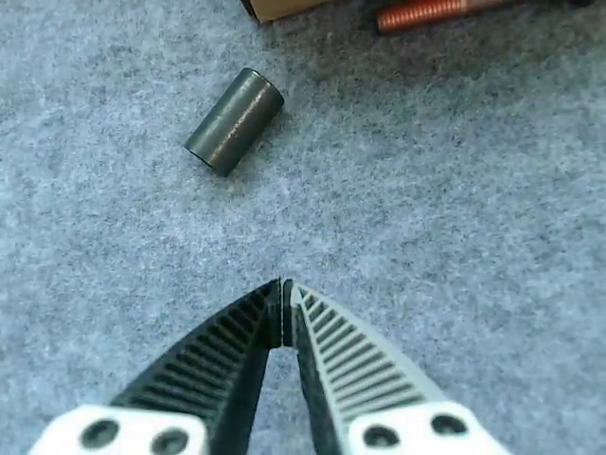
Q: Check whether the width of the loose dark sleeve at (235,119) is under 40 mm.
Options: Yes | No
A: Yes
Q: From end to end, how long is the loose dark sleeve at (235,119)?
Options: 33 mm | 21 mm | 54 mm
A: 33 mm
